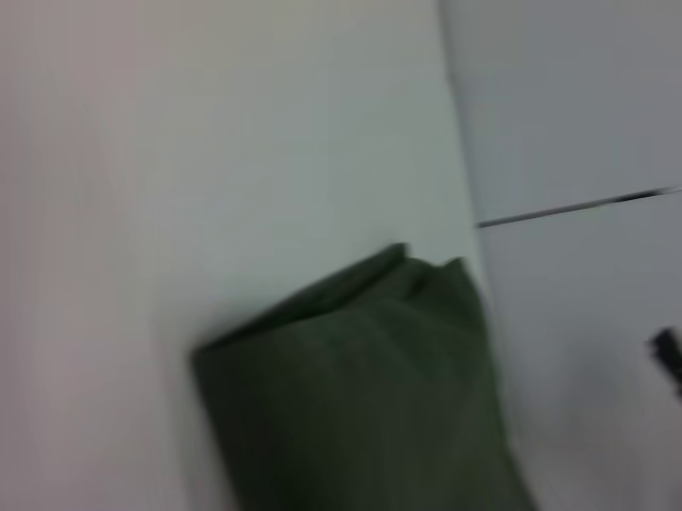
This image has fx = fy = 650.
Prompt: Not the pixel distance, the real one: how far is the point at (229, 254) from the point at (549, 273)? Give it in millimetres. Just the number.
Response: 558

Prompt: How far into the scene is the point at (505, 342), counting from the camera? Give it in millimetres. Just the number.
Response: 741

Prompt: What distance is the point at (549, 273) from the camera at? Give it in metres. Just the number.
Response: 0.724

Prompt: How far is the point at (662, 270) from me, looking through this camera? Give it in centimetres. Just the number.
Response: 68.1

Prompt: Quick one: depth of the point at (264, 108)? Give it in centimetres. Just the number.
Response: 29.1

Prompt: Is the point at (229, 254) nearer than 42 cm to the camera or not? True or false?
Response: True.

